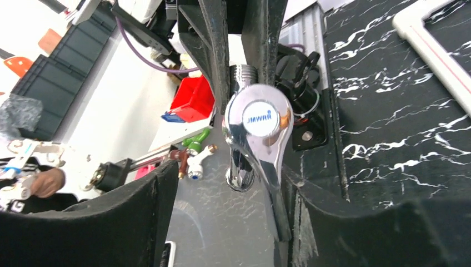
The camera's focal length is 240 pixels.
From the camera's view, which side of the shared white plastic pipe at (407, 20) faces away from the chrome faucet at (257, 123), right or left, so a sideways reach there won't hit the chrome faucet at (257, 123)?
Right
After the wrist spins the camera half a turn around its viewing axis, where would the shared white plastic pipe at (407, 20) be relative to the chrome faucet at (257, 123): right or left?
Left
